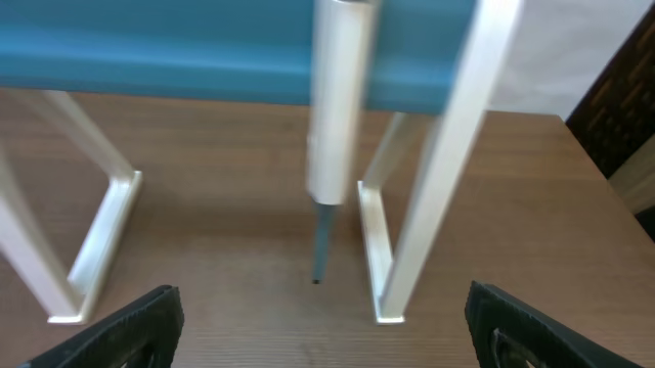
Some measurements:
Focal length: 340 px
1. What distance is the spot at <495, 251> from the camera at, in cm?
Looks like 39.0 centimetres.
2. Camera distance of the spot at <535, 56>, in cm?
The camera is 51.3 centimetres from the spot at <535, 56>.
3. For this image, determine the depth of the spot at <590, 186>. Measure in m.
Roughly 0.478 metres.
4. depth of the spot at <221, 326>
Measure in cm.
30.8 centimetres or so.
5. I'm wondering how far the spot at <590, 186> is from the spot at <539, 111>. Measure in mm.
That's roughly 173 millimetres.
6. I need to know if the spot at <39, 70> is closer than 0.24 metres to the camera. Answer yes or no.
Yes
